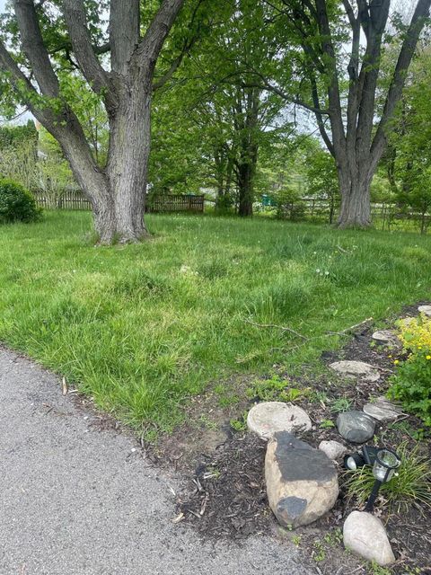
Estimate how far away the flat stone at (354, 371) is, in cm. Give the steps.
Opposite edges: (329, 365), (380, 376)
Physical size ≈ 35.4 cm
Apparent size = √((380 - 329)² + (376 - 365)²) = 52 px
Focal length ≈ 360 px
Depth = focal length × physical size / apparent size = 360 × 35.4 / 52 = 245.1 cm
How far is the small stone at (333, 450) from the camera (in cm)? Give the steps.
Opposite edges: (321, 441), (343, 456)
Physical size ≈ 13.0 cm
Apparent size = √((343 - 321)² + (456 - 441)²) = 27 px
Depth = focal length × physical size / apparent size = 360 × 13.0 / 27 = 173.3 cm
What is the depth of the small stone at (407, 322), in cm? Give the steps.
Opposite edges: (396, 324), (415, 319)
Physical size ≈ 16.8 cm
Apparent size = √((415 - 396)² + (324 - 319)²) = 20 px
Depth = focal length × physical size / apparent size = 360 × 16.8 / 20 = 302.4 cm
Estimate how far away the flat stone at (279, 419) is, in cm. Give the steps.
Opposite edges: (247, 425), (305, 411)
Physical size ≈ 32.2 cm
Apparent size = √((305 - 247)² + (425 - 411)²) = 60 px
Depth = focal length × physical size / apparent size = 360 × 32.2 / 60 = 193.2 cm
